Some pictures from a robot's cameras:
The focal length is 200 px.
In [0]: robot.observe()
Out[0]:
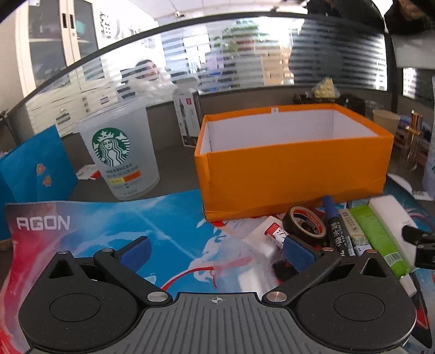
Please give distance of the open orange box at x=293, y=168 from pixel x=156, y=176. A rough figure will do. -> Close to 11 in.
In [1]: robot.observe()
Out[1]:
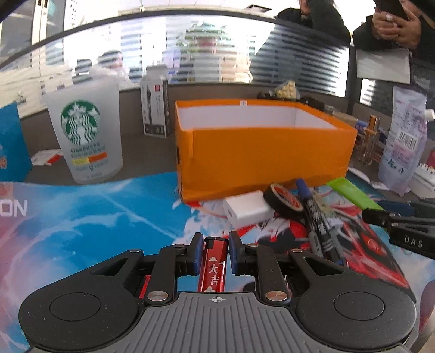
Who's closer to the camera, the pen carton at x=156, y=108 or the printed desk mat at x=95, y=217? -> It looks like the printed desk mat is nearer.
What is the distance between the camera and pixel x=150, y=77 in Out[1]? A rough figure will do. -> 17 in from the camera.
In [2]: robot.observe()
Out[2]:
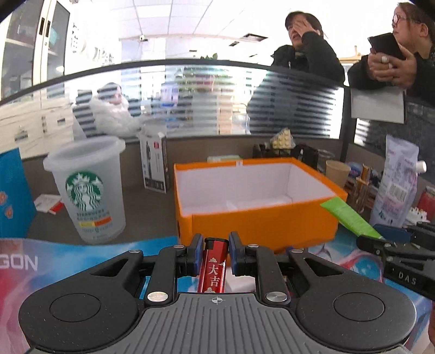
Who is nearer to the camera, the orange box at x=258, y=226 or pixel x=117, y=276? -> Looks like pixel x=117, y=276.
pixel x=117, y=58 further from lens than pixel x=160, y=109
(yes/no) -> yes
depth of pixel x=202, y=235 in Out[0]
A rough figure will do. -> 11 in or so.
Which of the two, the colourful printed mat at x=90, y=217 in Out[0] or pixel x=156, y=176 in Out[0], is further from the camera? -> Pixel x=156, y=176 in Out[0] is farther.
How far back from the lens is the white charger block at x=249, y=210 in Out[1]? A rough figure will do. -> I'd say 9 in.
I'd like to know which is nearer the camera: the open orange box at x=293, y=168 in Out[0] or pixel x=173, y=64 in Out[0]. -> It's the open orange box at x=293, y=168 in Out[0].
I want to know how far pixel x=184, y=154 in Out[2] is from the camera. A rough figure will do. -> About 22 in from the camera.
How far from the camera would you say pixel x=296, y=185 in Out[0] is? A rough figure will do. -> The depth is 10 in.
